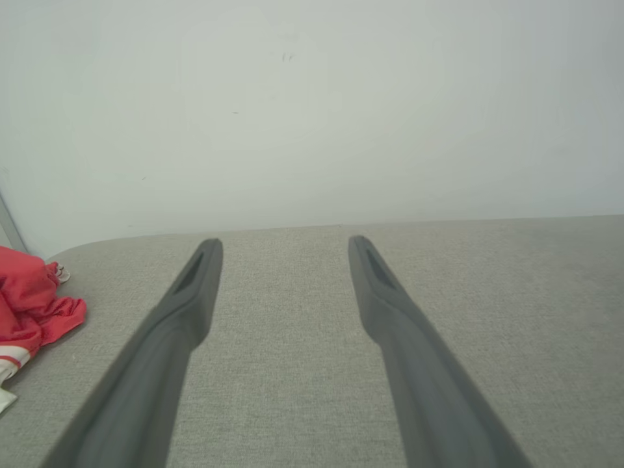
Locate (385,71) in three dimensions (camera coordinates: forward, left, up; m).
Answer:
(0.568, -0.134, 0.297)

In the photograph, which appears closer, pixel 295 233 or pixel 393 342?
pixel 393 342

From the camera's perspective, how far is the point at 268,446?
0.209 meters

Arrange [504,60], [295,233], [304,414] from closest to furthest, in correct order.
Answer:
1. [304,414]
2. [295,233]
3. [504,60]

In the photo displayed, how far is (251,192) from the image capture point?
26.28 inches

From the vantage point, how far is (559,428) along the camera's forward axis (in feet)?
0.700

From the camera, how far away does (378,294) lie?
8.0 centimetres

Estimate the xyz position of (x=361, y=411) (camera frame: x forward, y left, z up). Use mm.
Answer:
(228, -35, -126)

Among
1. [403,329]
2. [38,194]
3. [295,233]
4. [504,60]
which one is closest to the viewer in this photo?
[403,329]

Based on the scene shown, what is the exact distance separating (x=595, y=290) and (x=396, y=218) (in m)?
0.394

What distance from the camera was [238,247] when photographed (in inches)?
17.70

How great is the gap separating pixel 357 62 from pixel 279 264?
1.324 ft

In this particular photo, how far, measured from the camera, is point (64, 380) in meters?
0.255

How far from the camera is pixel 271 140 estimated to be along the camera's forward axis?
0.619 meters

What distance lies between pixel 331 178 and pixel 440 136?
228 mm

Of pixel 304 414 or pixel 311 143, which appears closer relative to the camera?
pixel 304 414

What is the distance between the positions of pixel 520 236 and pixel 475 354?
0.258 m

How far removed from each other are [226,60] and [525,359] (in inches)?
23.87

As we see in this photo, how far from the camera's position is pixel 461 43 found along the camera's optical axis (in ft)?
1.807

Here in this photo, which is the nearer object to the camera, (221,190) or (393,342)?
(393,342)

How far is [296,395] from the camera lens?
9.44 inches

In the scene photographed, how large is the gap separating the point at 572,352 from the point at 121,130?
0.751 meters

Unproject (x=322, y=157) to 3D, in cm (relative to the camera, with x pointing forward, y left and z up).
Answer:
(63.6, -2.0, 15.5)
